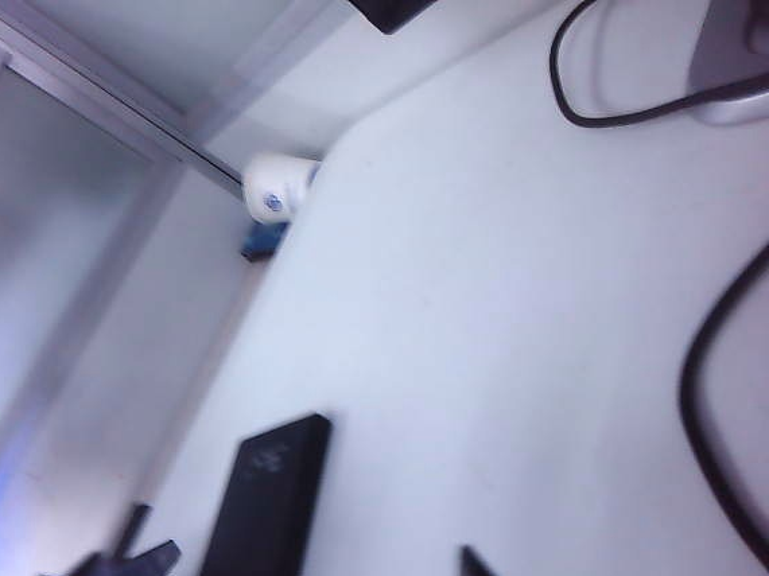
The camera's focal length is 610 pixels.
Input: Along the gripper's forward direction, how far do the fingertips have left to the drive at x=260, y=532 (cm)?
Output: ~14.4 centimeters
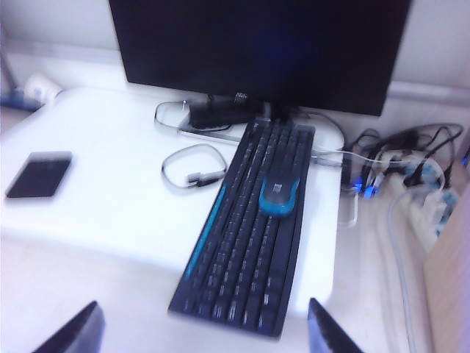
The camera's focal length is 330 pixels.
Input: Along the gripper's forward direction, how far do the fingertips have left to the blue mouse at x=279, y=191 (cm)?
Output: ~36.2 centimeters
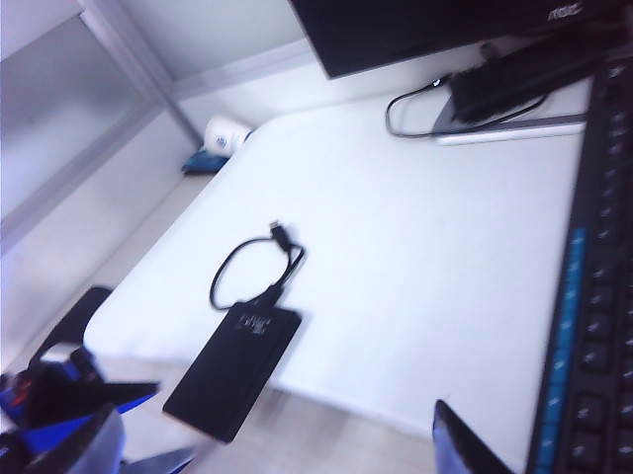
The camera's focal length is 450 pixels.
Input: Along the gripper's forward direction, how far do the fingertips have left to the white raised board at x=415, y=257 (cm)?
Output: ~26.1 centimeters
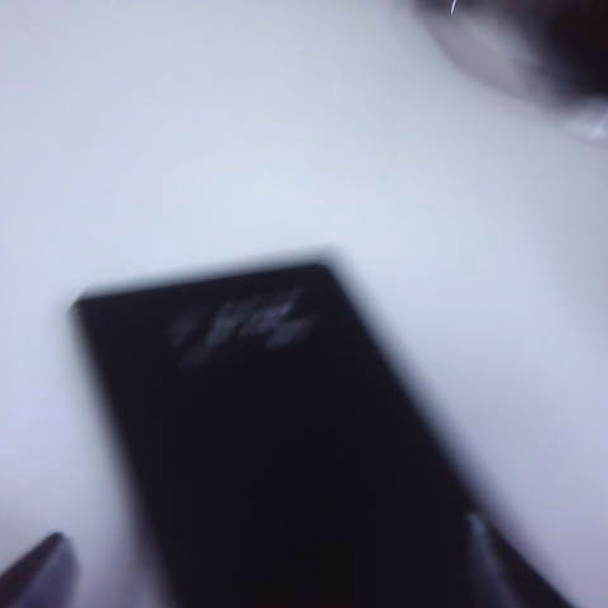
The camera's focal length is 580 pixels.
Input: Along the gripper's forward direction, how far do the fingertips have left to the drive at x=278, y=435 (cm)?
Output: ~4.8 centimeters
